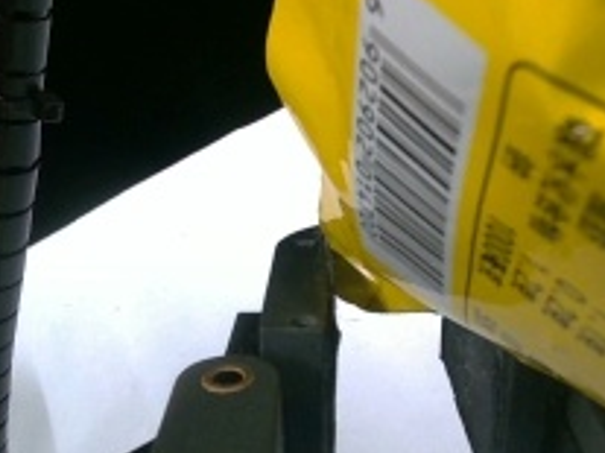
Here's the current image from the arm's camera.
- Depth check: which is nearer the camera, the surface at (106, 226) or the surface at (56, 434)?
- the surface at (56, 434)
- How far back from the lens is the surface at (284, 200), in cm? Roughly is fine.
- approximately 35 cm
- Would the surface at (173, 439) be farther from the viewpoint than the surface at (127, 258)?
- no
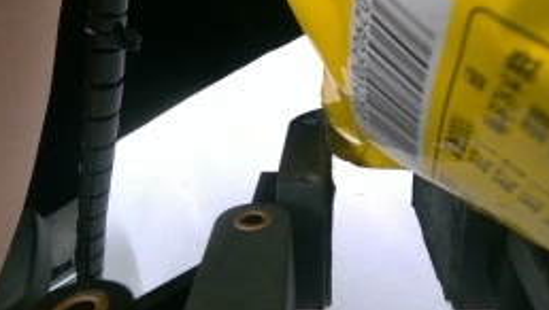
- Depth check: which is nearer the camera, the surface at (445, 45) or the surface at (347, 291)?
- the surface at (445, 45)
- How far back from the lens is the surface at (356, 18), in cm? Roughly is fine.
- approximately 6 cm
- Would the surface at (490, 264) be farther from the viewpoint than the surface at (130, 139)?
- no
